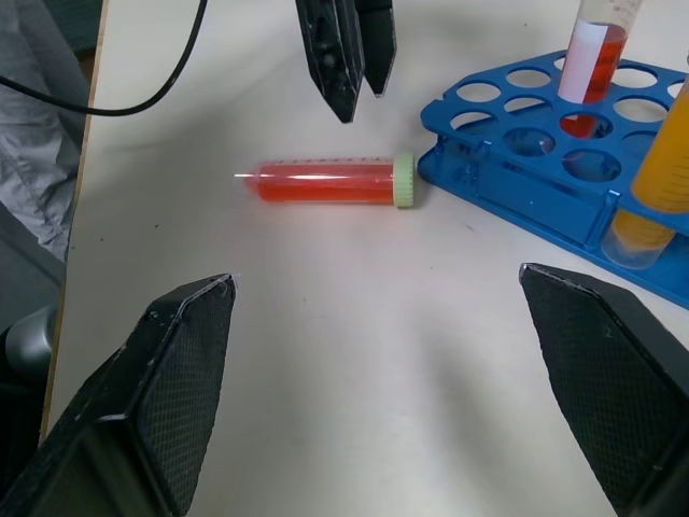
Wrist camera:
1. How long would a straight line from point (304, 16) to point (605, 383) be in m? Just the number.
0.175
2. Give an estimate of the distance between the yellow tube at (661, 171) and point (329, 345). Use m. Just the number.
0.175
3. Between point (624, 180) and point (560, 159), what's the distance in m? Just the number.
0.033
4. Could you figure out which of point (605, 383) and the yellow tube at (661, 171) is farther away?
yellow tube at (661, 171)
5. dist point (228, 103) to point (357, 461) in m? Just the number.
0.307
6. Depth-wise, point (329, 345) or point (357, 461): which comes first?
point (357, 461)
